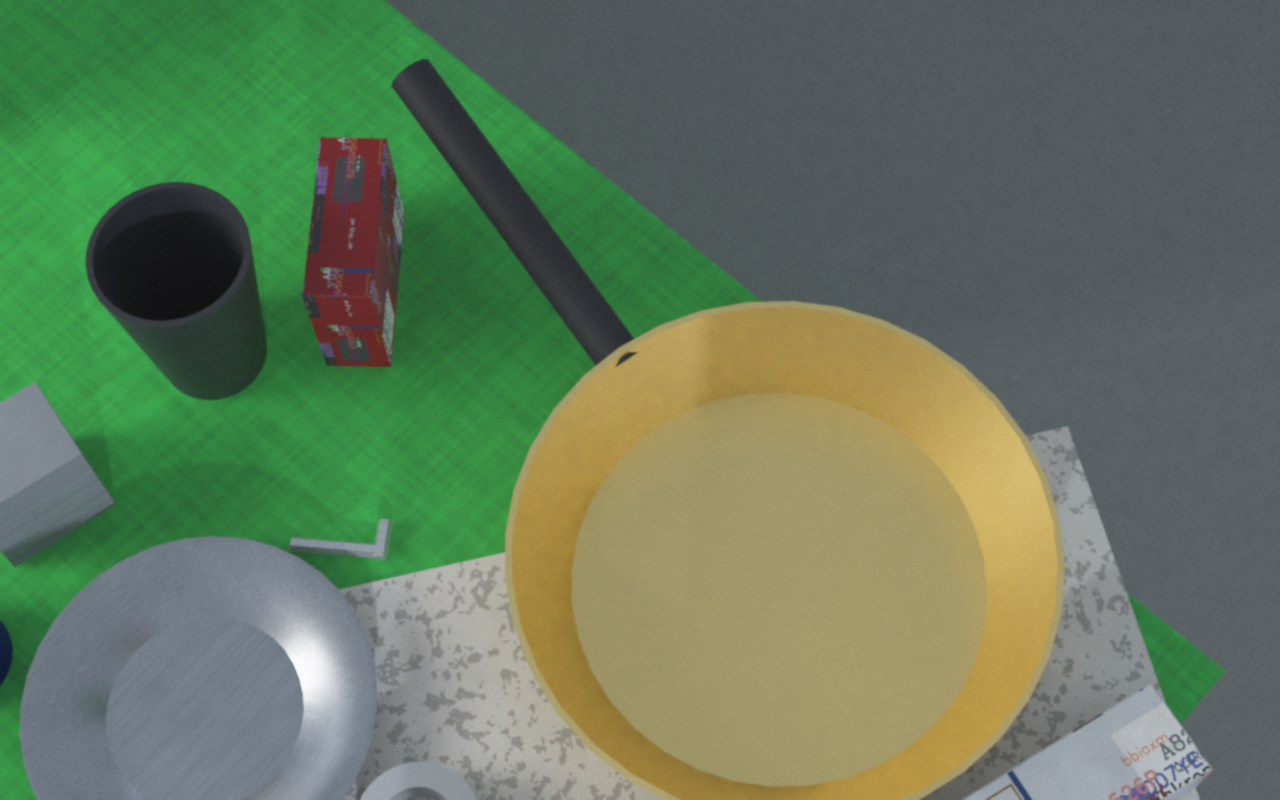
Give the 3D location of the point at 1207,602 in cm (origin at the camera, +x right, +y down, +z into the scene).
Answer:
(43.2, 15.4, 153.7)

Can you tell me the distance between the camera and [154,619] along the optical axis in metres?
0.897

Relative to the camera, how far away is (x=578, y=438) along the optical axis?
90.7 cm

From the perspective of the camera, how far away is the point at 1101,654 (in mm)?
893

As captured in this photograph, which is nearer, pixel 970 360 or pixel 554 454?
pixel 554 454

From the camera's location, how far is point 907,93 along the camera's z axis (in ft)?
5.672

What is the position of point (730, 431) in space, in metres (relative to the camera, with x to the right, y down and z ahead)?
(0.042, 0.015, 0.935)

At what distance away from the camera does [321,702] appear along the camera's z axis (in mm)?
879

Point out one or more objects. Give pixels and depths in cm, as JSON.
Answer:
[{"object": "cup", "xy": [179, 276], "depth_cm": 93.9}, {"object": "hex key", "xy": [348, 547], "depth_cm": 91.3}]

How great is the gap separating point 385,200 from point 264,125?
0.122 m

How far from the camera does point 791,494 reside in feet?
3.024

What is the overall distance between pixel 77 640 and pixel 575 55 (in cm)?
97.0

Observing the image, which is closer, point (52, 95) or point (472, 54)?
point (52, 95)

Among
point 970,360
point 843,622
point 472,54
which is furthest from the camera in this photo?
point 472,54

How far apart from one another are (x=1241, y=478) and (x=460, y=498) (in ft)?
2.801

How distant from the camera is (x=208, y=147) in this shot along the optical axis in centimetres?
100.8

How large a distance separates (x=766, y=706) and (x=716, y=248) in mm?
829

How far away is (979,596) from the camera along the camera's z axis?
0.901 metres
